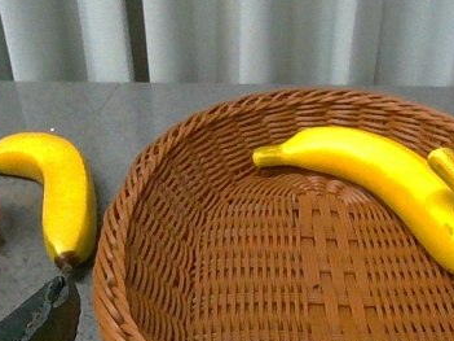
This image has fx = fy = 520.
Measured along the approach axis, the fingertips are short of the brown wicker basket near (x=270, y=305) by 14.3 cm.
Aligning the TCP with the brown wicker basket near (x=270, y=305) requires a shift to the right.
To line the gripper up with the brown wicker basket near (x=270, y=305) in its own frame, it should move 1.5 cm to the right and 14.7 cm down.
